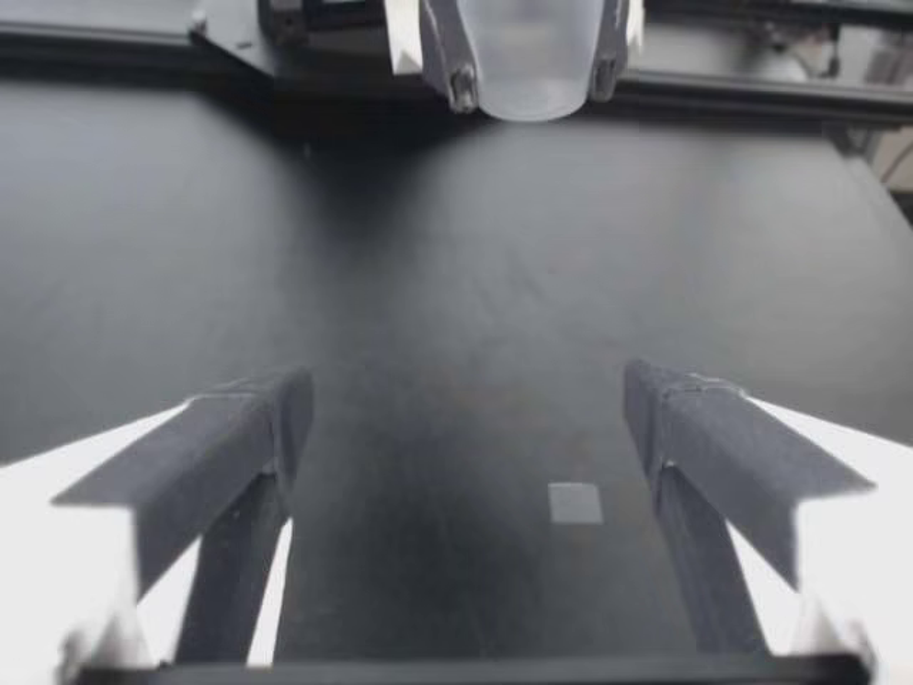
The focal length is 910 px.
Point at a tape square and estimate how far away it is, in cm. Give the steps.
Location: (577, 501)
Endpoints: (549, 503), (601, 503)
Span in the image = 601 − 549 = 52 px
Real span ≈ 1.9 cm
Distance from the camera = focal length × real span / span in the image = 910 × 1.9 / 52 = 33.2 cm
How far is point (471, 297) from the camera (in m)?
0.41
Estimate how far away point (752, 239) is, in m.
0.47
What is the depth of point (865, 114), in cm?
59.1
